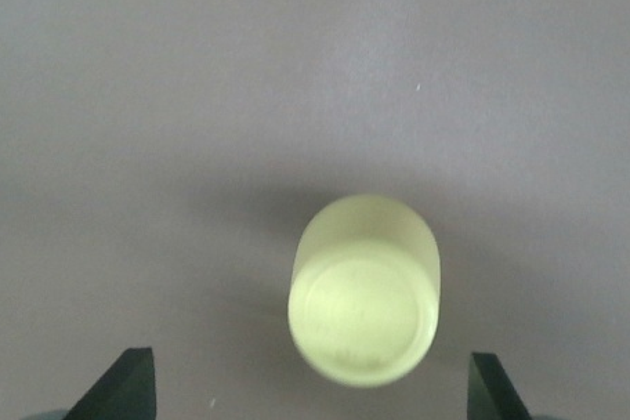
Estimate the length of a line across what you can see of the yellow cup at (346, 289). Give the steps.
Physical span ≈ 5.5 cm
Edges: (292, 287), (439, 294)
Span in pixels = sqrt((439 - 292)^2 + (294 - 287)^2) = 147 px
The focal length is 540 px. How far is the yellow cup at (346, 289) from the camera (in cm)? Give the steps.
Depth = focal length * physical span / span in pixels = 540 * 5.5 / 147 = 20.2 cm
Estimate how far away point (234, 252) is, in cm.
28.5
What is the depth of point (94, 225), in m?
0.289
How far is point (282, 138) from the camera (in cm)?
28.1
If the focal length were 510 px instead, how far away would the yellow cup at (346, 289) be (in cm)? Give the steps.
Depth = focal length * physical span / span in pixels = 510 * 5.5 / 147 = 19.1 cm
